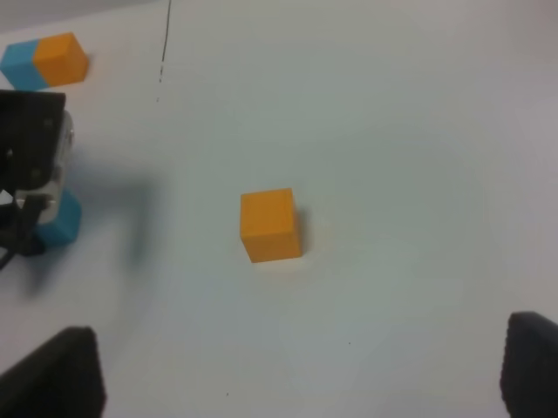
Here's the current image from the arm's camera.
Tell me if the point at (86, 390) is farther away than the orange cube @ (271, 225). no
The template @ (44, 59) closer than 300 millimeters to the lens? no
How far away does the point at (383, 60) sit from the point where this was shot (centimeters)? 49 centimeters
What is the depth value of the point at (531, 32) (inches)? 20 inches
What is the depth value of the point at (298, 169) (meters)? 0.41 meters
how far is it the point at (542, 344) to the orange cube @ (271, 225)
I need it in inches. 9 inches
